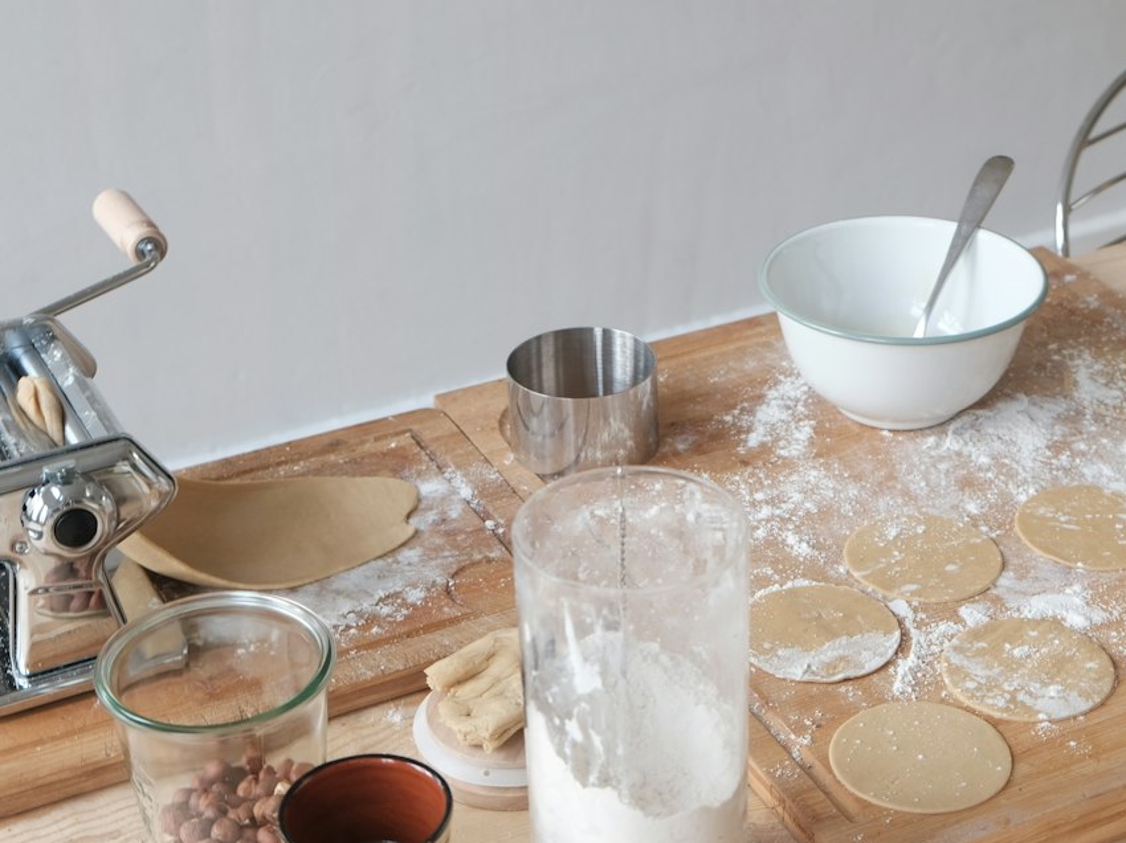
Is the camera more than 3 feet away from the metal spoon in bowl at (967, 226)? Answer yes or no.
yes
the glass canister of flour or the white ceramic bowl at (881, 314) nearer to camera
the glass canister of flour
Does pixel (497, 474) lie beyond 2 feet of the camera? Answer yes or no.
yes
